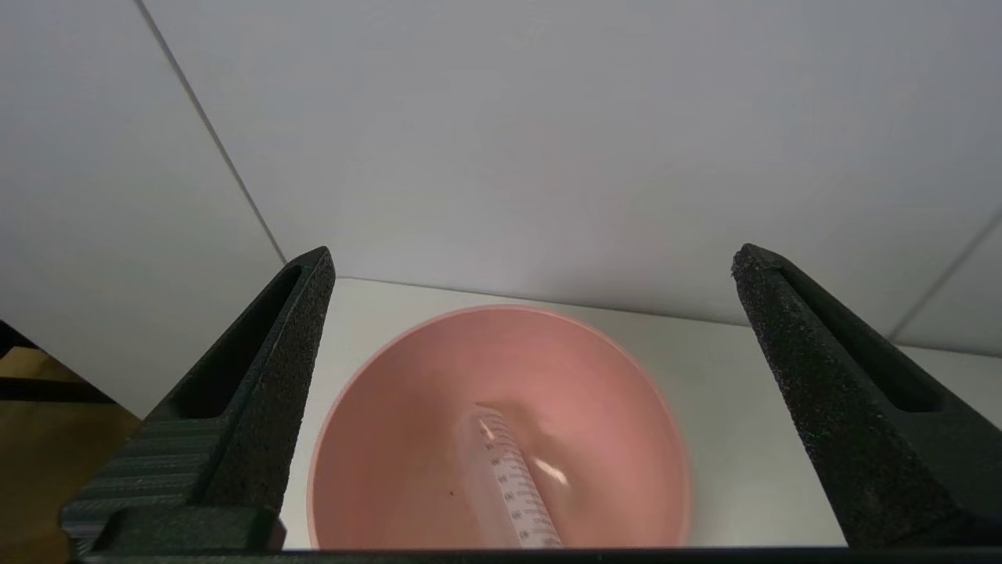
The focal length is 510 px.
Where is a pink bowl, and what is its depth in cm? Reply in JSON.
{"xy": [391, 406], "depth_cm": 24.6}
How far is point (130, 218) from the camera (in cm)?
35.6
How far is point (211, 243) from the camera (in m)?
0.36
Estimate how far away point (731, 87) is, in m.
0.21
